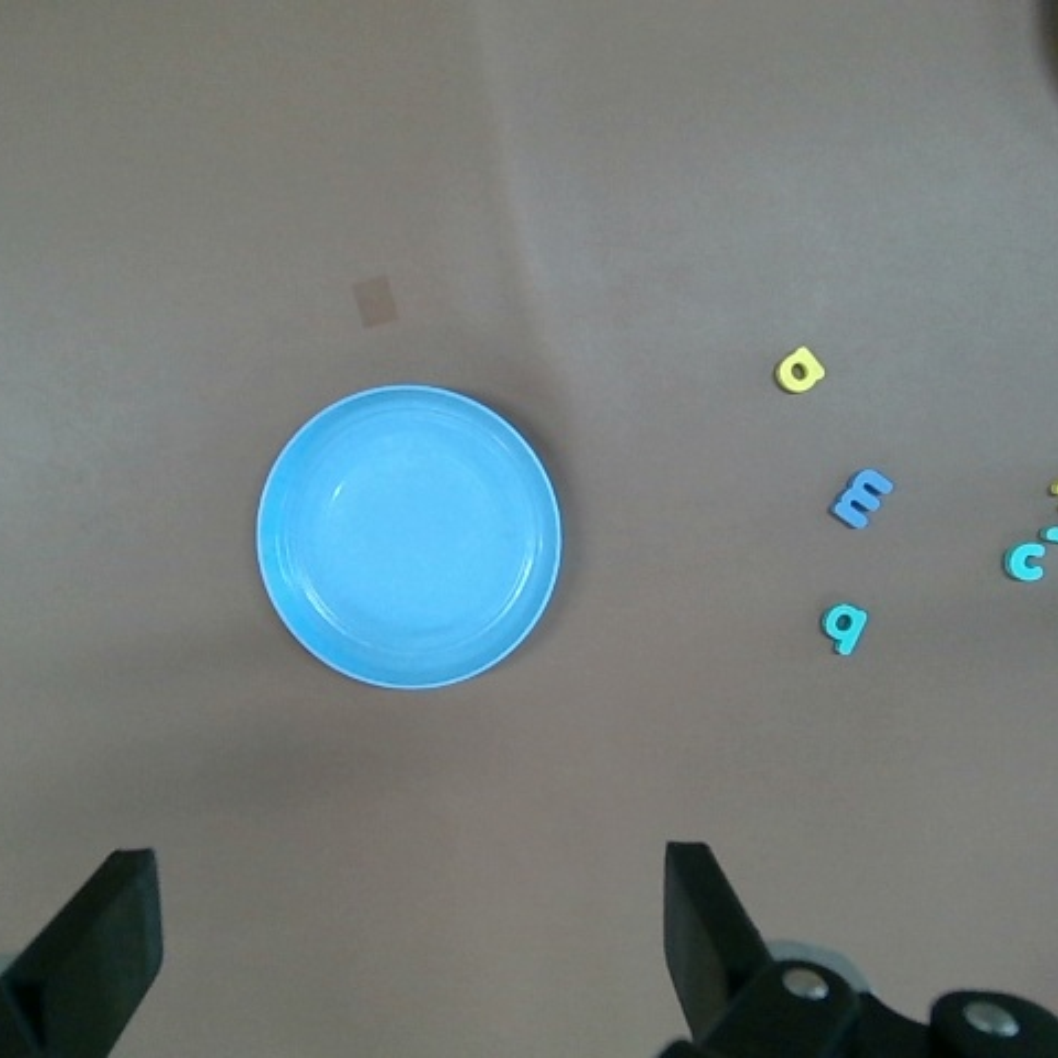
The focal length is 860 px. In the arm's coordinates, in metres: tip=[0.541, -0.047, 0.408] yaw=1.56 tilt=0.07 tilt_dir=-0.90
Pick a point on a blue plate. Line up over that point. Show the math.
Blue plate: at (406, 516)
Where the gripper would land: (488, 550)
Gap right in the picture ~ -0.054 m
Gap up in the picture ~ 0.023 m
Picture right, in the arm's axes = (cos(yaw), sin(yaw)) = (cos(1.56), sin(1.56)) = (0.011, 1.000)
Picture up, in the arm's axes = (-sin(yaw), cos(yaw)) = (-1.000, 0.011)
Move = gap right * picture right + gap up * picture up = -0.054 * (0.011, 1.000) + 0.023 * (-1.000, 0.011) = (-0.024, -0.054) m
Target = tip + move = (0.541, -0.047) + (-0.024, -0.054) = (0.517, -0.101) m
Length of the move = sqrt((-0.024)**2 + (-0.054)**2) = 0.059 m
Lined up before the move (within 0.02 m)? 0.059 >= 0.02, so no
